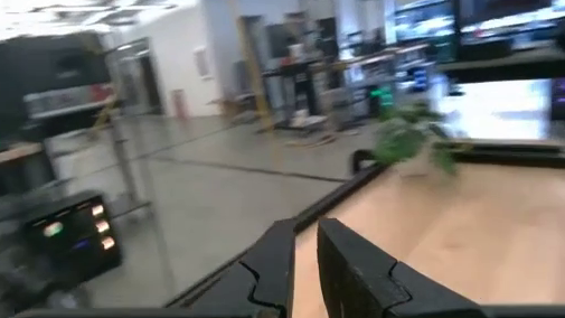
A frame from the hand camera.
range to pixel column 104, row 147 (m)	3.6
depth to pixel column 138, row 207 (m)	2.9
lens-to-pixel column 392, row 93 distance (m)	4.5
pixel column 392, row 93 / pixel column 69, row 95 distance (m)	3.6
